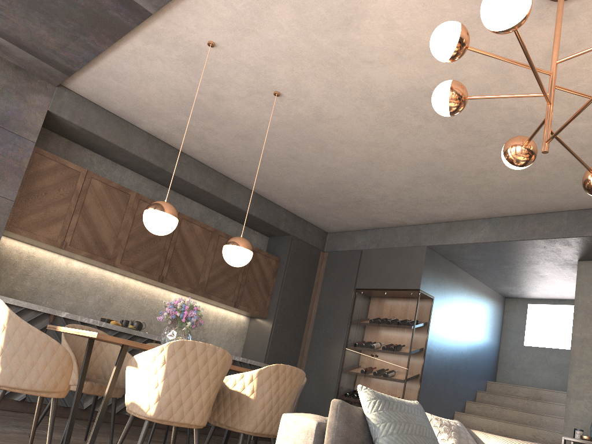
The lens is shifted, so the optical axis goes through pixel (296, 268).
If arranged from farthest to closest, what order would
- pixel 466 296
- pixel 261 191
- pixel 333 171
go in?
pixel 466 296
pixel 261 191
pixel 333 171

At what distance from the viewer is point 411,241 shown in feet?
21.5

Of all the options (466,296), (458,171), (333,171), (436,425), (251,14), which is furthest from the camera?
(466,296)

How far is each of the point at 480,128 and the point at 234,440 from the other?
423 centimetres

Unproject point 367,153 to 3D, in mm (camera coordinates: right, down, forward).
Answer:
(705, -1130, 5002)

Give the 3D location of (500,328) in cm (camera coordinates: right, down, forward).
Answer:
(312, 90, 779)

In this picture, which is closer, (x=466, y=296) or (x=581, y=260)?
(x=581, y=260)

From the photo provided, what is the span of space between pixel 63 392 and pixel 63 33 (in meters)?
2.88

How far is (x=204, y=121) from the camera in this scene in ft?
16.7

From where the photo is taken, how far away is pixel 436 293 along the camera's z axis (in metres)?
6.49

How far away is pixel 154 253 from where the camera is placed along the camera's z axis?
578 centimetres

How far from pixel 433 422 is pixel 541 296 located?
5.25 meters

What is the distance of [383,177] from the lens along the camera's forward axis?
17.9ft

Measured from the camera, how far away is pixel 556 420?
6.16 m

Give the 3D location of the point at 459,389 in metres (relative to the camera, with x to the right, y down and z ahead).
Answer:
(2.21, 1.62, 6.87)

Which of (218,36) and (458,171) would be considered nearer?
(218,36)

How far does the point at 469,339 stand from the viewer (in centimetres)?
710

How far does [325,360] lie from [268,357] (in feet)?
2.54

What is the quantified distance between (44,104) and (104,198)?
1.04 m

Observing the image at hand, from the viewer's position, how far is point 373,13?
322cm

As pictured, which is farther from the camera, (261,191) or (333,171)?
(261,191)

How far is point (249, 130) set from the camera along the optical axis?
507 cm

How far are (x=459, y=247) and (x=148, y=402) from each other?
4531 mm
